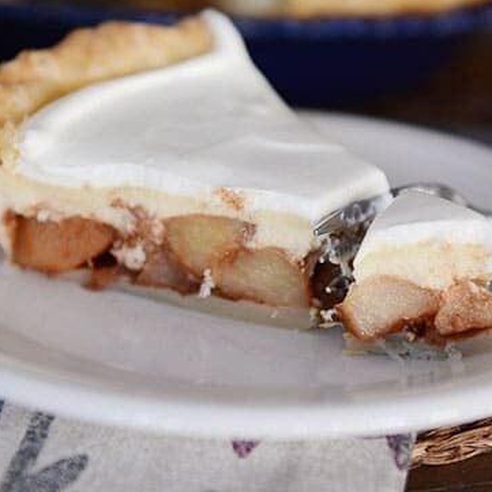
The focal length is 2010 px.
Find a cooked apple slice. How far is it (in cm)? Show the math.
Pixel: (57, 243)
Edge pixels: (12, 244), (115, 239)
Size in the image = sqrt((115 - 12)^2 + (244 - 239)^2) = 103 px
True size: about 2.3 cm
Depth = focal length * true size / size in the image = 2010 * 2.3 / 103 = 44.9 cm
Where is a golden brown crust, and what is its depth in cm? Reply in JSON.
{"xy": [48, 83], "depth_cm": 46.4}
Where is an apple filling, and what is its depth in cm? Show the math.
Pixel: (166, 256)
Edge pixels: (11, 237), (308, 275)
Size in the image = sqrt((308 - 11)^2 + (275 - 237)^2) = 299 px
True size: about 6.6 cm
Depth = focal length * true size / size in the image = 2010 * 6.6 / 299 = 44.4 cm
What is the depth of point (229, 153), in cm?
43.9
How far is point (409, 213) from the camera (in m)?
0.417
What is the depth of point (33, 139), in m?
0.439
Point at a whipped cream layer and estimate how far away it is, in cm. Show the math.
Pixel: (195, 136)
Edge pixels: (26, 120), (383, 175)
Size in the image = sqrt((383 - 26)^2 + (175 - 120)^2) = 361 px
True size: about 8.0 cm
Depth = focal length * true size / size in the image = 2010 * 8.0 / 361 = 44.5 cm
